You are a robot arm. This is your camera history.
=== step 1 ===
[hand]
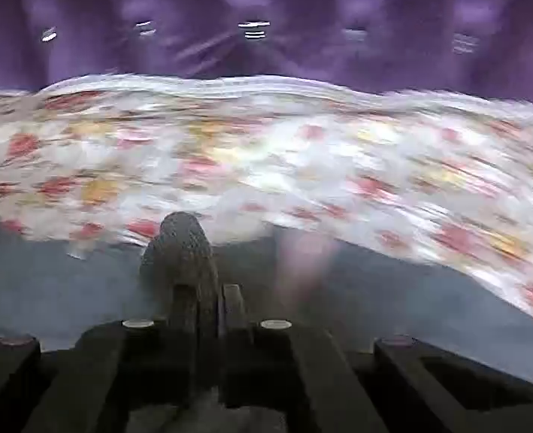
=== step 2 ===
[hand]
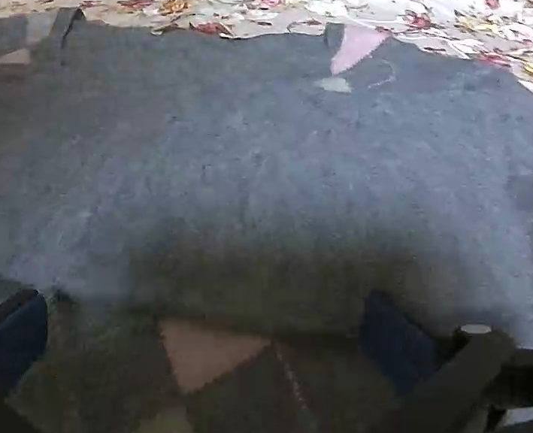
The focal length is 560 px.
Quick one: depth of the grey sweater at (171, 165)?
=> 20.4 centimetres
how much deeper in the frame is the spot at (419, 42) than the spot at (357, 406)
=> 19.3 centimetres
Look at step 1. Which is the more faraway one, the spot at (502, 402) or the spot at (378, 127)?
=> the spot at (378, 127)
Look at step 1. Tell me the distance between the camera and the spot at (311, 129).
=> 36.8 centimetres
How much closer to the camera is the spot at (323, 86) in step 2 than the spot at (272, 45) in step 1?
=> 17.8 centimetres
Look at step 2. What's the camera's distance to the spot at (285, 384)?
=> 13.7 centimetres
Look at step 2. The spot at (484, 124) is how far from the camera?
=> 23.0 centimetres
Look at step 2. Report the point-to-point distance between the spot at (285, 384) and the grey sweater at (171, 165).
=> 9.9 centimetres
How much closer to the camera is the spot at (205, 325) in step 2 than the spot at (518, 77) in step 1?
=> 28.1 centimetres
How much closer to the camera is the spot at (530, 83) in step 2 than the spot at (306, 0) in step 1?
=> 13.0 centimetres
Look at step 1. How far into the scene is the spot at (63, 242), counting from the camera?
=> 27.9 centimetres
